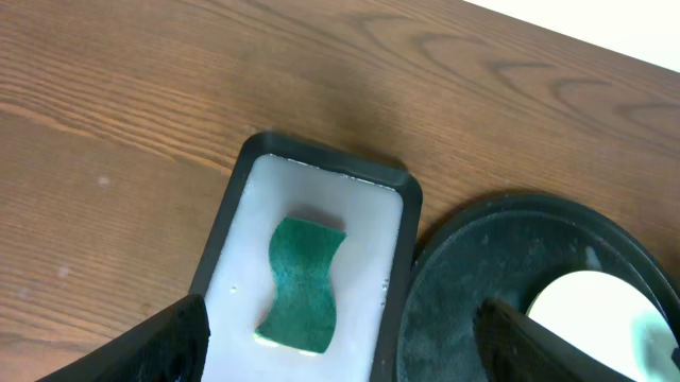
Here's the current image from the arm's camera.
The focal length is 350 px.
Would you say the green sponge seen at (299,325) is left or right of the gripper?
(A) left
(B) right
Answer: (A)
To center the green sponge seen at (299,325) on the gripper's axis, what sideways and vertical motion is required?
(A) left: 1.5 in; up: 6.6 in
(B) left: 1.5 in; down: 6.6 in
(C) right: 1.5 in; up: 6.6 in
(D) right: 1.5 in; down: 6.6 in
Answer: (B)
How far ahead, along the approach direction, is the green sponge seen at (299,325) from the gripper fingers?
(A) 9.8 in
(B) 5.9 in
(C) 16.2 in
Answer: (B)
